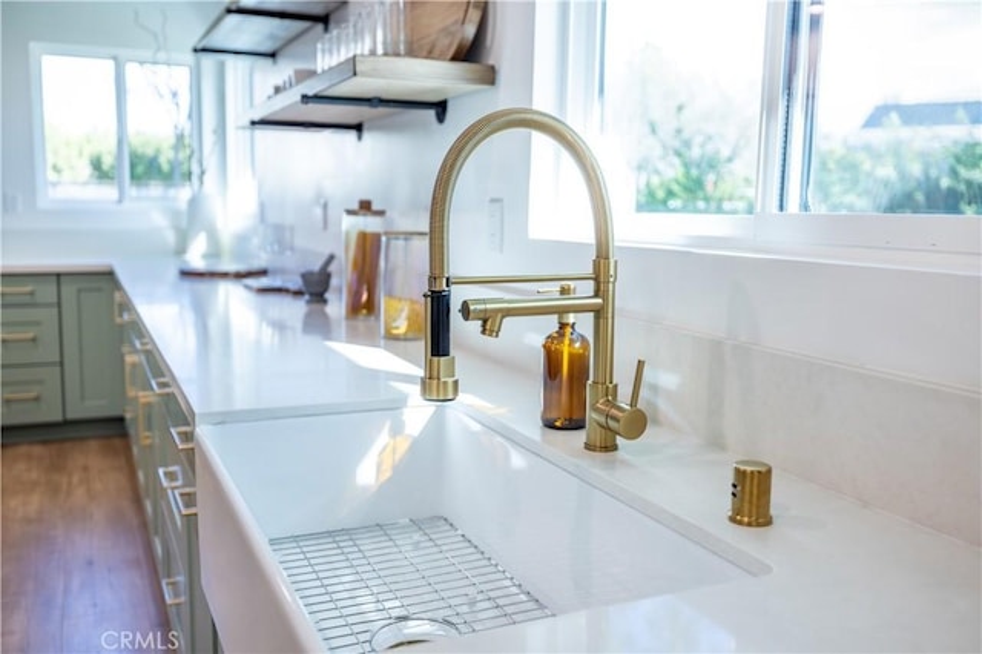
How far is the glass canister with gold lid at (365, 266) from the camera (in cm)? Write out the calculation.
Edge pixels: (363, 199), (363, 316)
Real size ~ 33.4 cm
Size in pixels = 316 - 199 = 117 px
Focal length ~ 900 px
Distance from the camera = focal length * real size / size in pixels = 900 * 33.4 / 117 = 256.9 cm
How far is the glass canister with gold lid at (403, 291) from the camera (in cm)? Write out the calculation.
Edge pixels: (403, 231), (403, 340)
Real size ~ 26.1 cm
Size in pixels = 340 - 231 = 109 px
Distance from the camera = focal length * real size / size in pixels = 900 * 26.1 / 109 = 215.5 cm
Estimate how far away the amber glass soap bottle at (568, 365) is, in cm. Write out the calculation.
Edge pixels: (567, 283), (564, 429)
Real size ~ 22.0 cm
Size in pixels = sqrt((567 - 564)**2 + (429 - 283)**2) = 146 px
Distance from the camera = focal length * real size / size in pixels = 900 * 22.0 / 146 = 135.6 cm
